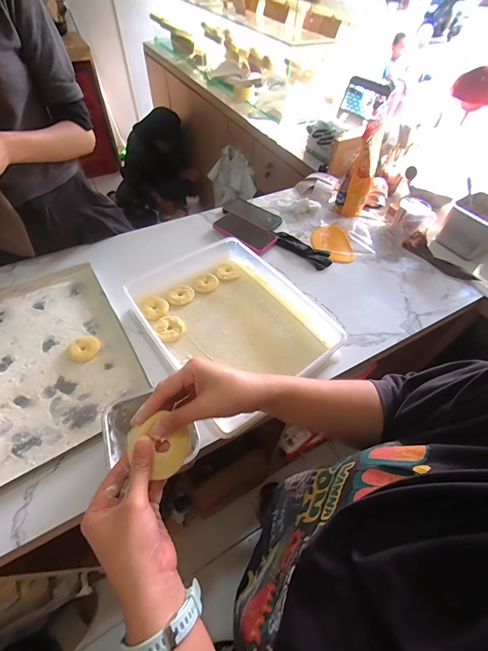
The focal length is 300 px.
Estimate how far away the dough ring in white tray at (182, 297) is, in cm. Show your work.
Opposite edges: (166, 296), (195, 296)
True size: about 6.1 cm
Apparent size = 195 - 166 = 29 px
Depth = focal length * true size / apparent size = 300 * 6.1 / 29 = 63.1 cm
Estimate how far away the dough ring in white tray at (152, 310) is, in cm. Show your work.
Opposite edges: (143, 315), (166, 300)
True size: about 5.8 cm
Apparent size = sqrt((166 - 143)^2 + (315 - 300)^2) = 27 px
Depth = focal length * true size / apparent size = 300 * 5.8 / 27 = 64.4 cm
